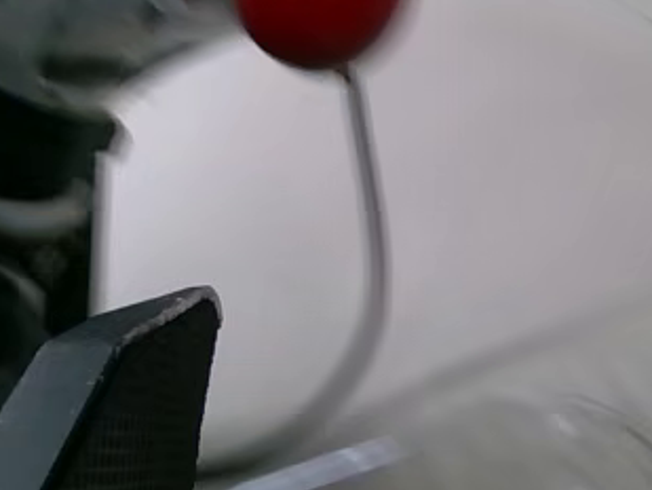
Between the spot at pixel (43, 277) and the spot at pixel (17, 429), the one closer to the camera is the spot at pixel (17, 429).
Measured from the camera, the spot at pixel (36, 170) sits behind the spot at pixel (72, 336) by 8.9 in.
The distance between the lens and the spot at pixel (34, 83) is 11.3 in.
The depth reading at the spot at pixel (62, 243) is 13.0 in.
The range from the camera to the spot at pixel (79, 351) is 3.0 in.
